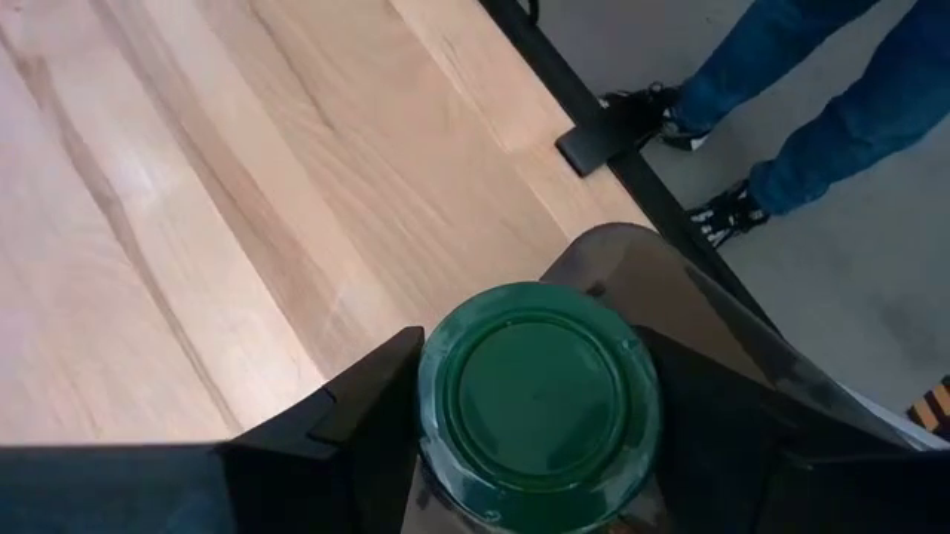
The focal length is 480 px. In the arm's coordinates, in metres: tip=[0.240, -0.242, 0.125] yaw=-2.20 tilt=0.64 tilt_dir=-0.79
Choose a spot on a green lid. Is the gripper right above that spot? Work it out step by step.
Green lid: at (539, 395)
Spot straight below the gripper: (523, 355)
Error right in the image: about -0.003 m
Error up in the image: about -0.010 m
Image right, in the arm's axes = (cos(yaw), sin(yaw)) = (cos(-2.20), sin(-2.20)) = (-0.589, -0.808)
Image up, in the arm's axes = (-sin(yaw), cos(yaw)) = (0.808, -0.589)
Move = error right * image right + error up * image up = -0.003 * (-0.589, -0.808) + (-0.010) * (0.808, -0.589) = (-0.006, 0.008) m
Target = tip + move = (0.240, -0.242) + (-0.006, 0.008) = (0.234, -0.234) m
Length of the move = sqrt((-0.006)^2 + 0.008^2) = 0.010 m
Lined up (within 0.02 m)? 0.010 < 0.02, so yes
